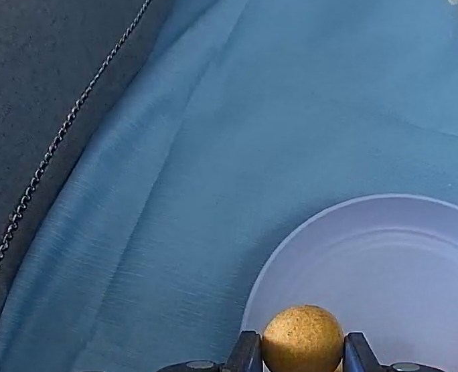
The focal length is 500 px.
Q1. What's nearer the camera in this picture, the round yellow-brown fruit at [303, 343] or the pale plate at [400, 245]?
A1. the round yellow-brown fruit

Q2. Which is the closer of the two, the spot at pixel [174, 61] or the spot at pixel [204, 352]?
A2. the spot at pixel [204, 352]

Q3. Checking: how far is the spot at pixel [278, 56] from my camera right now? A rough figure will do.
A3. 359mm

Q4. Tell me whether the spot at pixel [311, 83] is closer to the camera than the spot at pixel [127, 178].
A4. no

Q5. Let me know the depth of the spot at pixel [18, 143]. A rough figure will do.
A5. 238mm

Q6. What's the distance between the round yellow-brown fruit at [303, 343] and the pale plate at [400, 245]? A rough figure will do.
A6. 165mm

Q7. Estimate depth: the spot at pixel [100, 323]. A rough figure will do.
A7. 253mm

